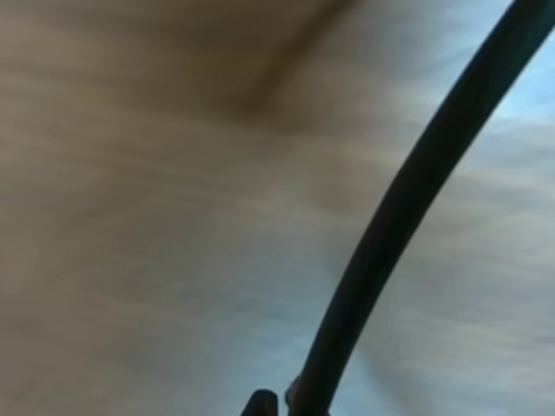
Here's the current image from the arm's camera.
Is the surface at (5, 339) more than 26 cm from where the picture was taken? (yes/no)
No

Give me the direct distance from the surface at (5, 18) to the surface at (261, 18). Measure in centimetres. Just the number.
6.3

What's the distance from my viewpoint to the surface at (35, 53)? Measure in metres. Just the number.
0.134

